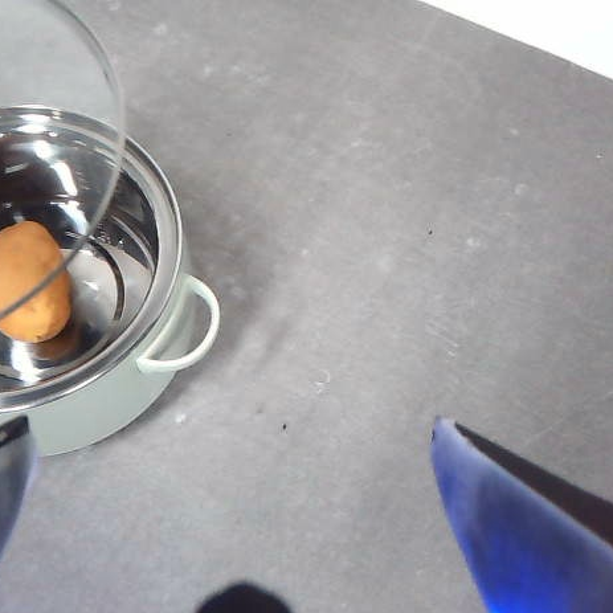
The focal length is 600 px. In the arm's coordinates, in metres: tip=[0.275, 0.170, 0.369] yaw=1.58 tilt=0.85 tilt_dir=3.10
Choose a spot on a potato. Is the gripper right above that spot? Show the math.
Potato: at (25, 281)
Spot straight below the gripper: (202, 568)
Error right in the picture ≈ -0.132 m
Error up in the picture ≈ 0.176 m
Picture right, in the arm's axes = (cos(yaw), sin(yaw)) = (cos(1.58), sin(1.58)) = (-0.009, 1.000)
Picture up, in the arm's axes = (-sin(yaw), cos(yaw)) = (-1.000, -0.009)
Move = error right * picture right + error up * picture up = -0.132 * (-0.009, 1.000) + 0.176 * (-1.000, -0.009) = (-0.175, -0.134) m
New position = tip + move = (0.275, 0.170) + (-0.175, -0.134) = (0.100, 0.036) m
Distance to move = sqrt((-0.175)^2 + (-0.134)^2) = 0.220 m
Lined up (within 0.02 m)? 0.220 >= 0.02, so no
